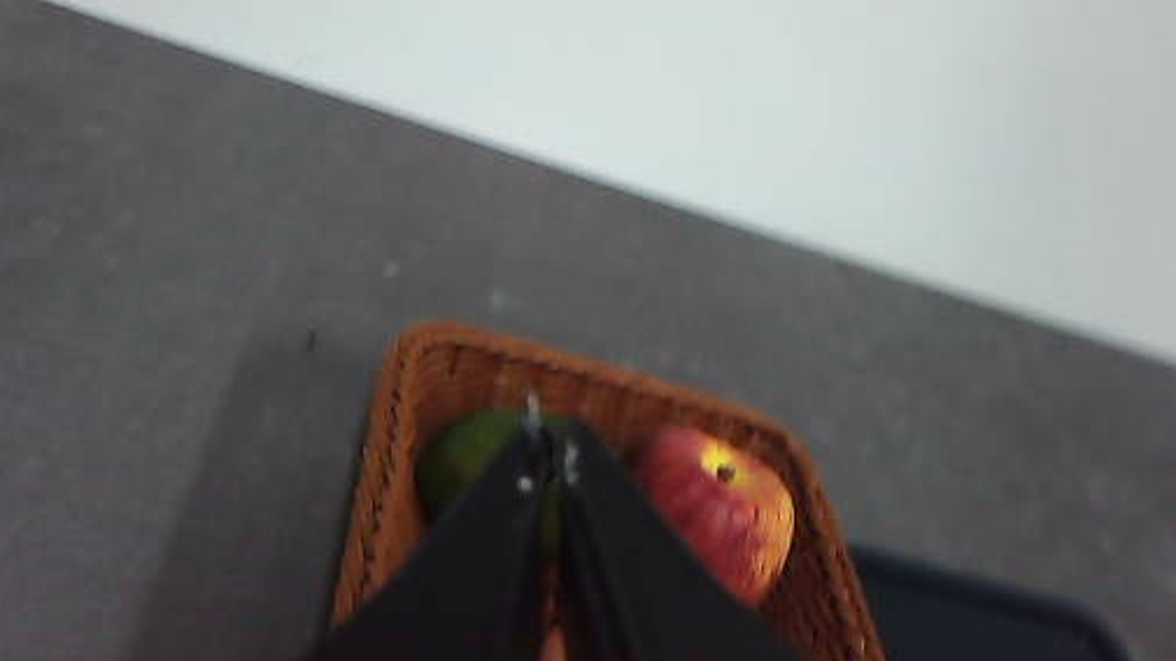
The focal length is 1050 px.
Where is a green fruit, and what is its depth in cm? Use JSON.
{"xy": [471, 441], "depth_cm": 40.7}
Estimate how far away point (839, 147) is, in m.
0.79
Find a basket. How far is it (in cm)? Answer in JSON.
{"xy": [445, 371], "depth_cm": 45.7}
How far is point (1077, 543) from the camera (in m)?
0.62
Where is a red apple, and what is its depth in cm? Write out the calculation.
Pixel: (730, 506)
Edge pixels: (656, 435), (782, 562)
Span in the image = √((782 - 656)² + (562 - 435)²) = 179 px
Real span ≈ 6.7 cm
Depth = focal length · real span / span in the image = 1050 · 6.7 / 179 = 39.3 cm
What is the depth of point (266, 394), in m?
0.48
